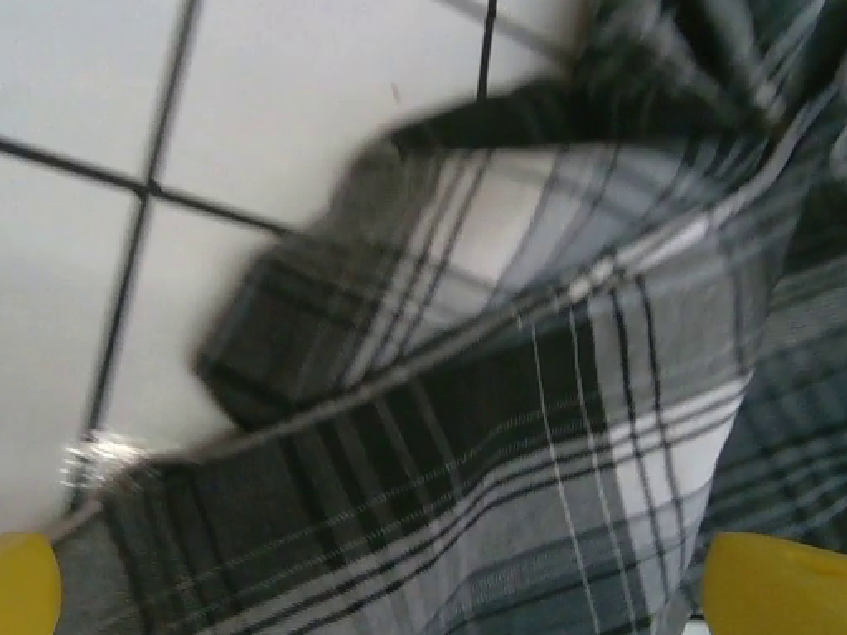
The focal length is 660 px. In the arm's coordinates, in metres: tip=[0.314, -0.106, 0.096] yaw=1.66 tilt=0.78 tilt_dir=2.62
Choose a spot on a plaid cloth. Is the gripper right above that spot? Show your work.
Plaid cloth: at (579, 334)
Where the gripper would land: (232, 511)
Error right in the picture ≈ 0.085 m
Error up in the picture ≈ 0.045 m
Picture right, in the arm's axes = (cos(yaw), sin(yaw)) = (cos(1.66), sin(1.66)) = (-0.089, 0.996)
Picture up, in the arm's axes = (-sin(yaw), cos(yaw)) = (-0.996, -0.089)
Move = error right × picture right + error up × picture up = 0.085 × (-0.089, 0.996) + 0.045 × (-0.996, -0.089) = (-0.052, 0.081) m
Target = tip + move = (0.314, -0.106) + (-0.052, 0.081) = (0.262, -0.025) m
Length of the move = √((-0.052)² + 0.081²) = 0.096 m
Lined up (within 0.02 m)? 0.096 ≥ 0.02, so no
